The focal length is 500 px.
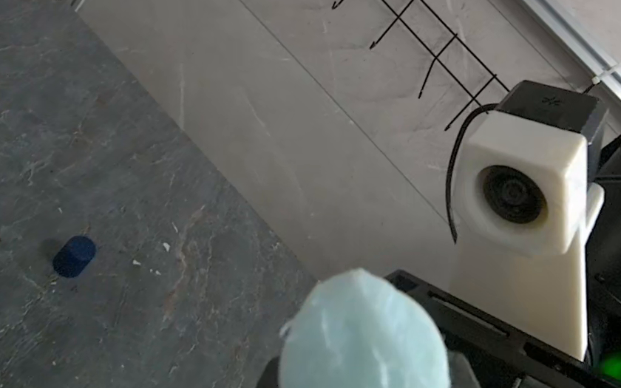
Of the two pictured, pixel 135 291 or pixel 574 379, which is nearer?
pixel 574 379

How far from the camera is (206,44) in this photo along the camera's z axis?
0.771m

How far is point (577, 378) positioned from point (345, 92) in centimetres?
58.9

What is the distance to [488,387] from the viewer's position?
6.45 inches

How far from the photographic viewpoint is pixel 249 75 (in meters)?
0.763

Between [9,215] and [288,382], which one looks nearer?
[288,382]

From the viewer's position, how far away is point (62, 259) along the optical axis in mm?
475

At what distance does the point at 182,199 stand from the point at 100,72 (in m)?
0.214

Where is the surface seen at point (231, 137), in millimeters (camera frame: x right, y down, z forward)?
(-120, -89, 800)

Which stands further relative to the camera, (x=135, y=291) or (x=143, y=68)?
(x=143, y=68)

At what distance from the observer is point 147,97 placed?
74.6 centimetres

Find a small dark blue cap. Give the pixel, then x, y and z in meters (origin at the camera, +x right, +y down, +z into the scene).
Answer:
[75,257], at (-0.200, 0.046, 0.471)

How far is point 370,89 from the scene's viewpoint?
70.9 centimetres

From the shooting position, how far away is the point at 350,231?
78.1 centimetres

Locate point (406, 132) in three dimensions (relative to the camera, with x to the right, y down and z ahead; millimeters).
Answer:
(144, -87, 710)

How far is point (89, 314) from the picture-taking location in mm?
472

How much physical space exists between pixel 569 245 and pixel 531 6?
0.544m

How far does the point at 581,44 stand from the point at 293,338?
0.645 meters
